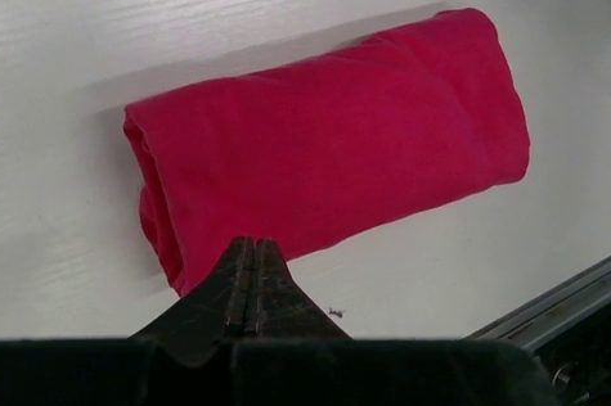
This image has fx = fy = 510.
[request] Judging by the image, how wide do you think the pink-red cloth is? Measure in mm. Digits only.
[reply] 89
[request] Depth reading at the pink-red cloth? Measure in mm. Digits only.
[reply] 234
